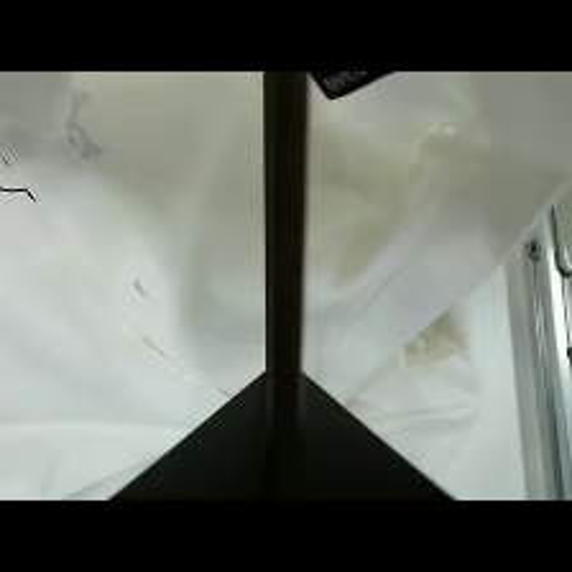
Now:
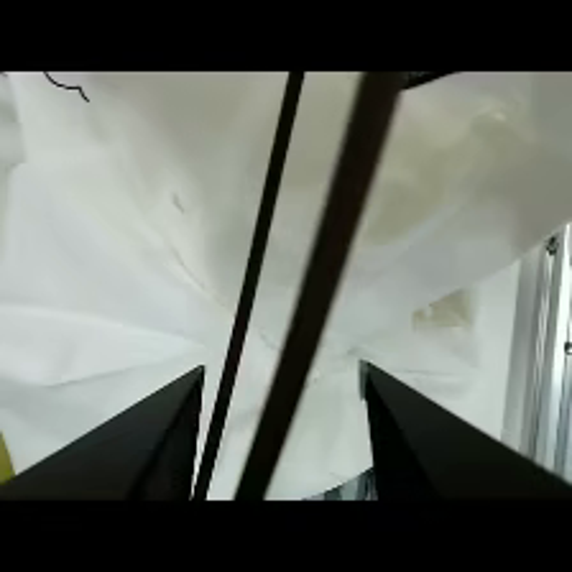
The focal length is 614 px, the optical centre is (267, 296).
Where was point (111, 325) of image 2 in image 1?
[93, 427]
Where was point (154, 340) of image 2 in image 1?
[141, 433]
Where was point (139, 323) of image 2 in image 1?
[122, 418]
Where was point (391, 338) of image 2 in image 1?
[387, 380]
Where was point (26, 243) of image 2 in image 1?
out of view
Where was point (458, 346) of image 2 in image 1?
[457, 374]
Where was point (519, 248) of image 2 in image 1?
[500, 261]
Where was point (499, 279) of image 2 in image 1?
[486, 295]
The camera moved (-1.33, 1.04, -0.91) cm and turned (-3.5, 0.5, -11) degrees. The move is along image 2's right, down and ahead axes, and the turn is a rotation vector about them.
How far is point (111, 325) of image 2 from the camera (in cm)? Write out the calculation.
Match in image 1: (93, 427)
Lens distortion: small
Without the rotation = (93, 427) rotated by (3.5, -0.5, 11) degrees = (71, 353)
Shift in x = 71 - 111 = -40 px
Pixels from centre = 71 - 267 = -196 px
Depth = (focal length · move right - pixels from centre · move ahead) / shift = (614 · (-1.33) - (-196) · (-0.91)) / (-40) = (-816.62 - 178.36) / (-40) = -994.98 / (-40) = 24.9 cm
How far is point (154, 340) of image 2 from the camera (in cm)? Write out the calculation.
Match in image 1: (141, 433)
Lens distortion: small
Without the rotation = (141, 433) rotated by (3.5, -0.5, 11) degrees = (117, 368)
Shift in x = 117 - 154 = -37 px
Pixels from centre = 117 - 267 = -150 px
Depth = (focal length · move right - pixels from centre · move ahead) / shift = (614 · (-1.33) - (-150) · (-0.91)) / (-37) = (-816.62 - 136.5) / (-37) = -953.12 / (-37) = 25.8 cm
